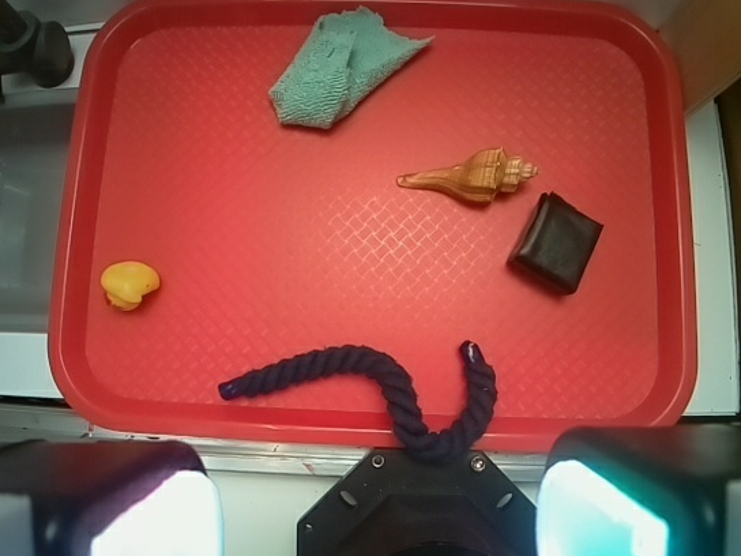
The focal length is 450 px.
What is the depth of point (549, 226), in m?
0.280
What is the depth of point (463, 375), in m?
0.286
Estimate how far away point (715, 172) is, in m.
0.304
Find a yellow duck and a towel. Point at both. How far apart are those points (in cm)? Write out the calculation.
Yellow duck: pixel (128, 284), depth ≈ 28.3 cm
Towel: pixel (335, 64), depth ≈ 30.2 cm
Offset in the image plane ≈ 20.0 cm
Depth offset = 30.2 - 28.3 = 1.9 cm
Straight-line distance = sqrt(offset in the image plane^2 + depth offset^2) = sqrt(20.0^2 + 1.9^2) = 20.1 cm
